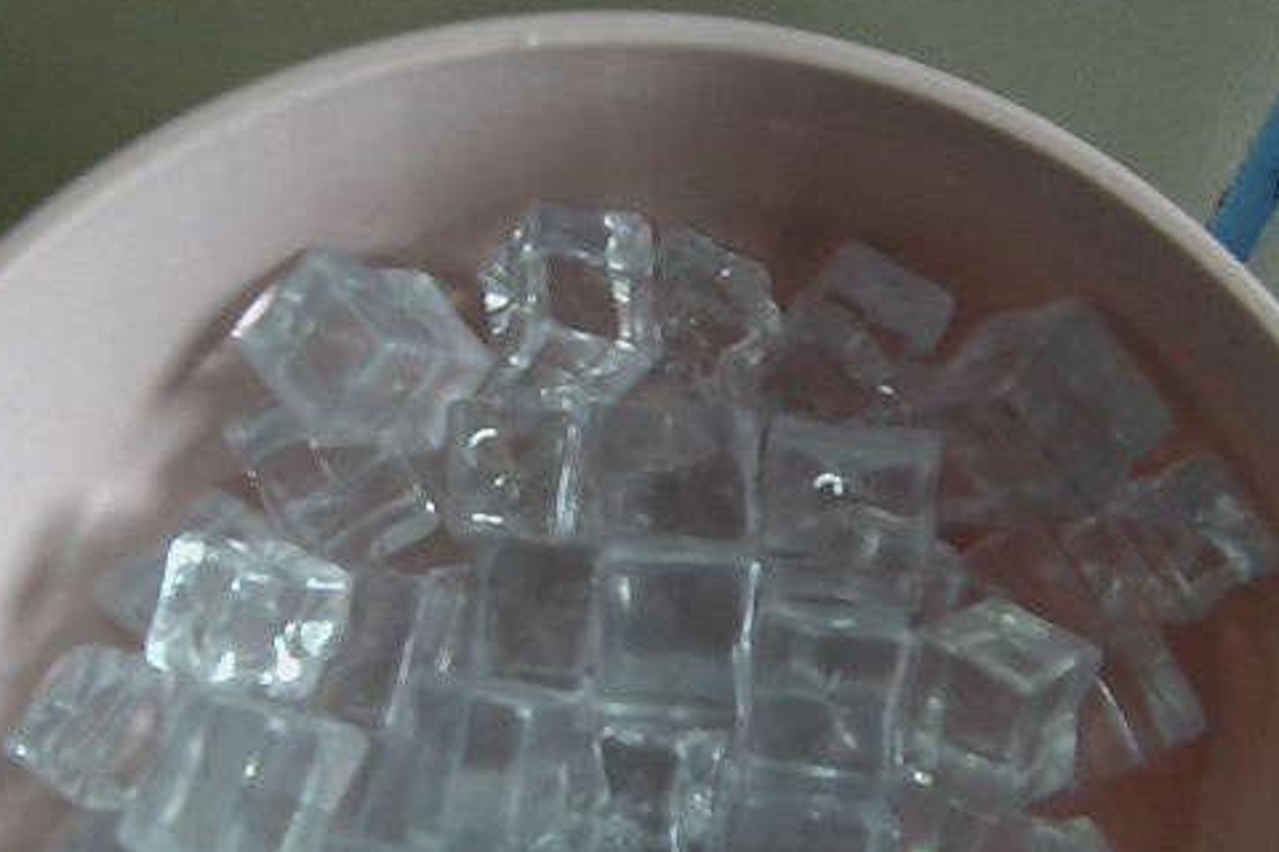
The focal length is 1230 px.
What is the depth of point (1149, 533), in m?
0.171
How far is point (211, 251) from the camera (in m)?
0.153
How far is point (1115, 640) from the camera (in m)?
0.183
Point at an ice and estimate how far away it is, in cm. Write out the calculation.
Position in the image: (355, 344)
Endpoints: (291, 271), (442, 432)
Apparent size = sqrt((442 - 291)^2 + (432 - 271)^2) = 221 px
Actual size ≈ 3.0 cm
Distance = focal length * actual size / apparent size = 1230 * 3.0 / 221 = 16.7 cm
